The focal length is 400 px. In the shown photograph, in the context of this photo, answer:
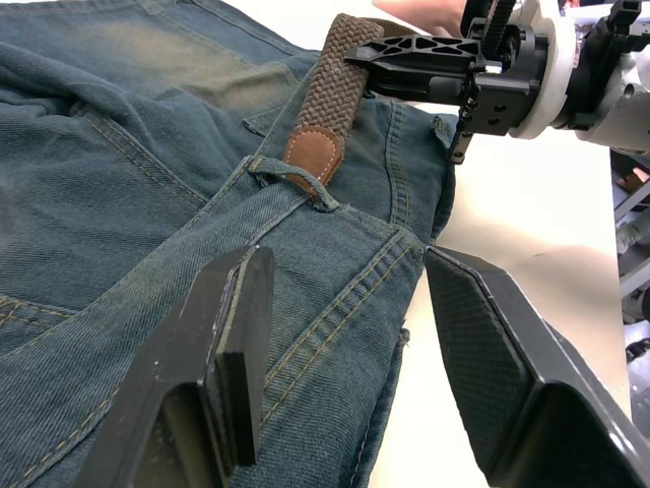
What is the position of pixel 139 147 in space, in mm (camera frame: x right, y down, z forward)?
(-99, -52, 216)

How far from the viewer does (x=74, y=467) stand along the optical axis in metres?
0.112

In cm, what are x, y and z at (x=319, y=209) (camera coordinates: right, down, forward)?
(-0.1, -1.8, 21.2)

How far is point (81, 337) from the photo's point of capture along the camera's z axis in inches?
5.38

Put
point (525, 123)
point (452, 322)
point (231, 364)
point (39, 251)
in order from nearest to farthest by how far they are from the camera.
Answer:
point (231, 364) < point (452, 322) < point (39, 251) < point (525, 123)

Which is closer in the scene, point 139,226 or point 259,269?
point 259,269

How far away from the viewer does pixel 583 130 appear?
22.7 centimetres

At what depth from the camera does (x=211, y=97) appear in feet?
0.925

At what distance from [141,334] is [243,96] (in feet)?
0.693

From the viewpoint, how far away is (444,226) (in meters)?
0.260

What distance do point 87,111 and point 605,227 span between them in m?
0.389

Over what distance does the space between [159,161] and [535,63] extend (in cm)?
20.6

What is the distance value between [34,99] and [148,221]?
4.48 inches

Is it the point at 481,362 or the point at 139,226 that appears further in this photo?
the point at 139,226

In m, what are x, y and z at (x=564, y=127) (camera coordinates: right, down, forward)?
(0.143, -0.068, 0.232)

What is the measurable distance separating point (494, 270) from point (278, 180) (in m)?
0.159

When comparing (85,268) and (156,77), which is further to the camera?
(156,77)

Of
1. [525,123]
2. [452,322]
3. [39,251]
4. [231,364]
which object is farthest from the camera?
[525,123]

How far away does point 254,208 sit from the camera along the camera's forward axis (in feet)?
0.651

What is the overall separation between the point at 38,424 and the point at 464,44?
0.852 feet

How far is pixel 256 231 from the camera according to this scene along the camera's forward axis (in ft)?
0.614

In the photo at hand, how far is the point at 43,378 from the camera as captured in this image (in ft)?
0.408

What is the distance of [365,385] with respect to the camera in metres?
0.154
